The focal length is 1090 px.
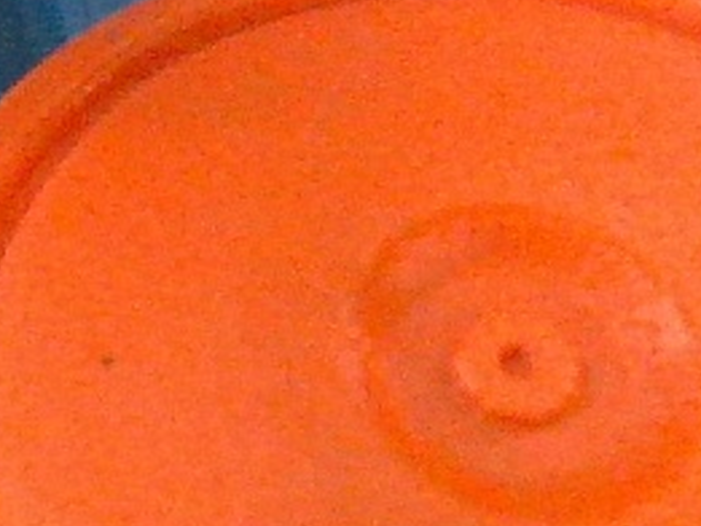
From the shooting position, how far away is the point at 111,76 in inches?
2.58

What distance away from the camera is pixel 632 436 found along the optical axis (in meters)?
0.07

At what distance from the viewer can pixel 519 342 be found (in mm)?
66

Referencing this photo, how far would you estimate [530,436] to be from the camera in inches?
2.60

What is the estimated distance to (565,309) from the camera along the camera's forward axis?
0.07 meters

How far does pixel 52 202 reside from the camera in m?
0.06

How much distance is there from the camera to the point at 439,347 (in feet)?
0.22

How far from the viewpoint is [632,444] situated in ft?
0.22
